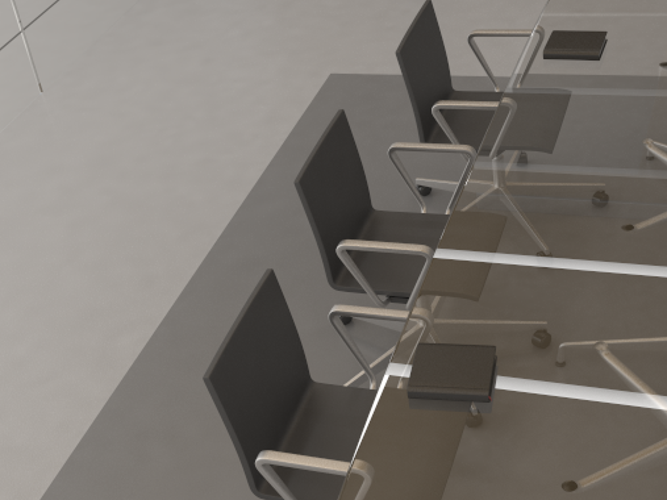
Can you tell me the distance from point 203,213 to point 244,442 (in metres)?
2.08

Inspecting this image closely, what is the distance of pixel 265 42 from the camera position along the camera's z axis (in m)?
6.05

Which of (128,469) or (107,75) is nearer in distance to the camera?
(128,469)

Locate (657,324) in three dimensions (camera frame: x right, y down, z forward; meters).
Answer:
(0.74, 0.17, 2.75)

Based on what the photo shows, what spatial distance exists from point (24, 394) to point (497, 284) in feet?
6.10

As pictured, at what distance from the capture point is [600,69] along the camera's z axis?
3.77 meters

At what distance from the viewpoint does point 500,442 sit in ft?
8.24

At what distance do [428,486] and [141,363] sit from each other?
5.95ft

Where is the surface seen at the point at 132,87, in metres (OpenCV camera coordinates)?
(-1.02, -0.83, 5.85)

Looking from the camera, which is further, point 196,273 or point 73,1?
point 73,1

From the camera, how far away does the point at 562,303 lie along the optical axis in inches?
112

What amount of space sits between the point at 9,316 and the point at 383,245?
1.77 metres

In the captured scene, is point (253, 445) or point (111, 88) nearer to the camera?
point (253, 445)

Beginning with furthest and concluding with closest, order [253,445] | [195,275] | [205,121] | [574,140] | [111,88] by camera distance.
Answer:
[111,88]
[205,121]
[195,275]
[574,140]
[253,445]

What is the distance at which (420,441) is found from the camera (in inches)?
100

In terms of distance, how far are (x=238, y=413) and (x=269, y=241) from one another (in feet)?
5.86

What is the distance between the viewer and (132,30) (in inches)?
254

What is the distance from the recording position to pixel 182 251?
4570 mm

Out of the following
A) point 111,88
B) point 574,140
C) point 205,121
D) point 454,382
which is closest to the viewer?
point 454,382

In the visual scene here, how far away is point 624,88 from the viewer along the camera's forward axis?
3649 mm

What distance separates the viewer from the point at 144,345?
4127mm

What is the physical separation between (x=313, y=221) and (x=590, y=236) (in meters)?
0.80

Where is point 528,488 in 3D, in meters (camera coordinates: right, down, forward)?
(0.39, 0.48, 2.40)
